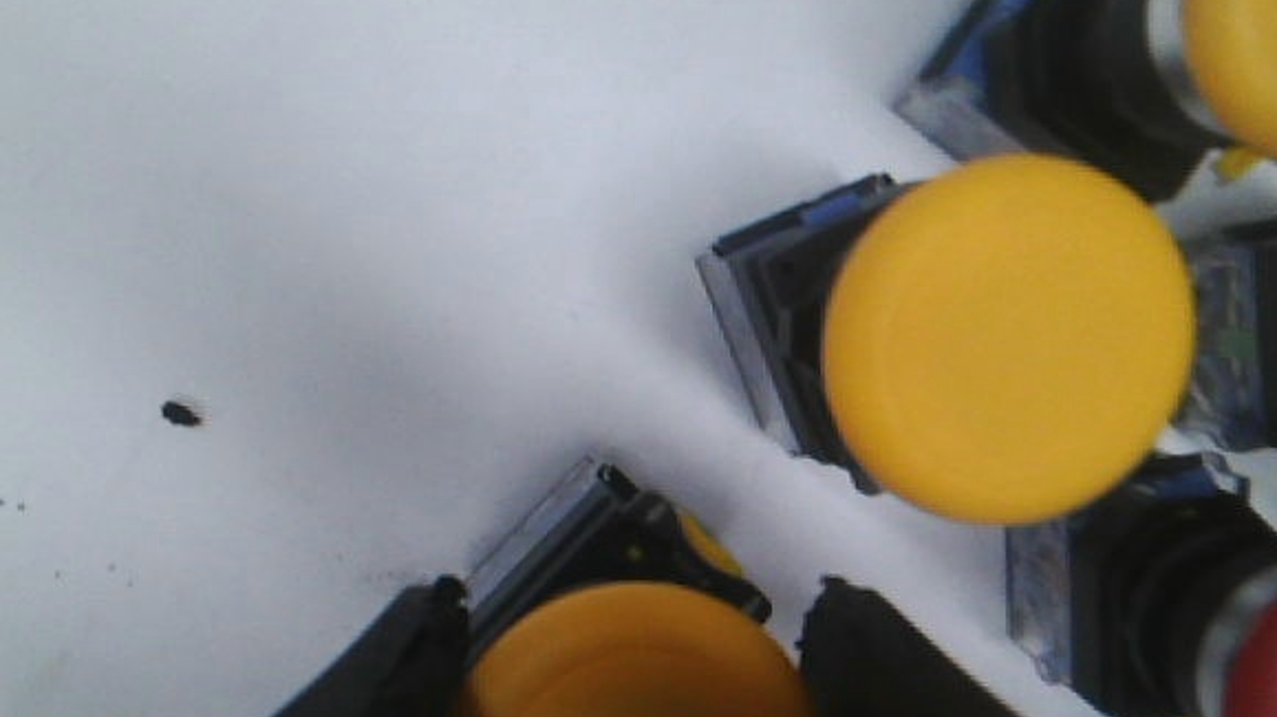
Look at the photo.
Measure the width of the yellow button at (1011, 336) from the image. Answer: 38 millimeters
How far into the scene is the yellow button at (1011, 336), counting from the camera? Answer: 109 millimeters
